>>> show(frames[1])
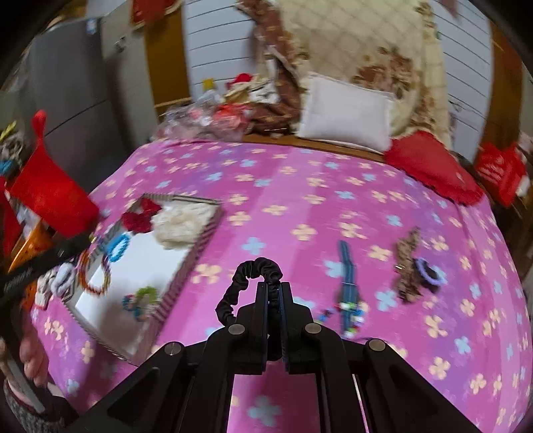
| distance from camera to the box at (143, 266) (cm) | 32 |
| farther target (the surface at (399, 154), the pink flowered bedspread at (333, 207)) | surface at (399, 154) |
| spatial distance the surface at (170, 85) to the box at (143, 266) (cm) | 125 |
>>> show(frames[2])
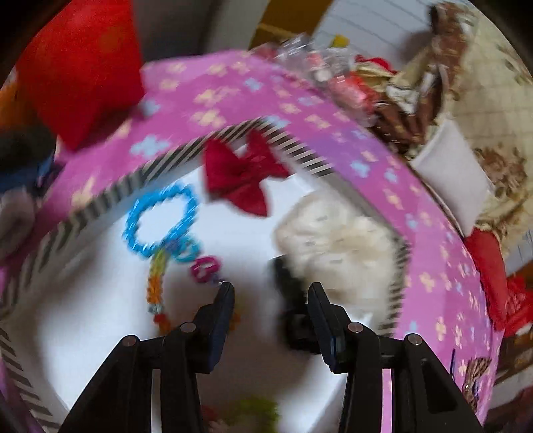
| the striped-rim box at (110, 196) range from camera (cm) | 11 |
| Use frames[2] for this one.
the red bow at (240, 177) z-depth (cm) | 17 |
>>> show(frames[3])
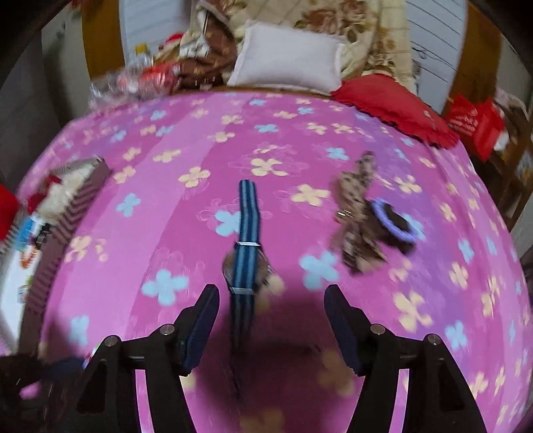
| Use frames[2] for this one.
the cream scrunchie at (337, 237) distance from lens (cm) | 16 |
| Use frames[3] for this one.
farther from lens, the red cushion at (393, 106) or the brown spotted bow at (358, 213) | red cushion |
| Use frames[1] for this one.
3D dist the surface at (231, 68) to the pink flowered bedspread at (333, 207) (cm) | 101 |
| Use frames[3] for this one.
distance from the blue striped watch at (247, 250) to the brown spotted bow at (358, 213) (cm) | 12 |
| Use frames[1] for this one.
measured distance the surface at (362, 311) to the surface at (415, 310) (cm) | 11 |
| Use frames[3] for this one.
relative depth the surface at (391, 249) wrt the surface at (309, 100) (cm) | -24 |
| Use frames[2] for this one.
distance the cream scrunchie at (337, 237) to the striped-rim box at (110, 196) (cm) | 18 |
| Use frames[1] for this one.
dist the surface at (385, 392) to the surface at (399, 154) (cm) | 79 |
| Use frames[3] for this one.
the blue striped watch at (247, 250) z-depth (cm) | 18 |
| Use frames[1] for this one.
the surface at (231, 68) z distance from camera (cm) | 84 |
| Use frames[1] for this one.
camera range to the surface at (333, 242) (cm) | 36 |
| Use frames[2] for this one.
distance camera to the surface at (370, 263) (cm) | 16 |
